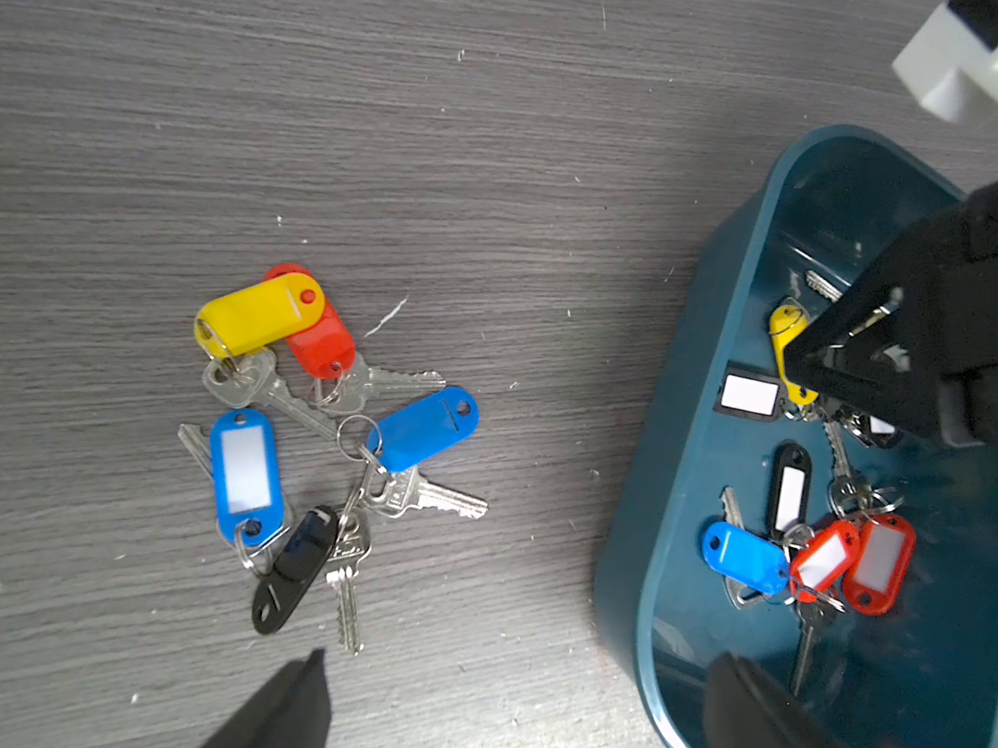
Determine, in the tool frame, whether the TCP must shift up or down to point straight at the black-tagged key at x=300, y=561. To aim directly at the black-tagged key at x=300, y=561, the end effector must shift, in its own frame, down.
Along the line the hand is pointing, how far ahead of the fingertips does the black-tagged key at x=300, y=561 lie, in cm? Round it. Measured along the approach axis, the fingertips are short of the black-tagged key at x=300, y=561 by 8 cm.
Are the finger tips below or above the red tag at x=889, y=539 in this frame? In the frame, the finger tips are below the red tag at x=889, y=539.
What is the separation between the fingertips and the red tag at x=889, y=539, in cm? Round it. The separation between the fingertips and the red tag at x=889, y=539 measures 25 cm.
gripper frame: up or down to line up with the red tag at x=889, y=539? In the gripper's frame, the vertical direction toward the red tag at x=889, y=539 is down.
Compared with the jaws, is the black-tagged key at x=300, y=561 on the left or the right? To reach the black-tagged key at x=300, y=561, the hand has to go left.
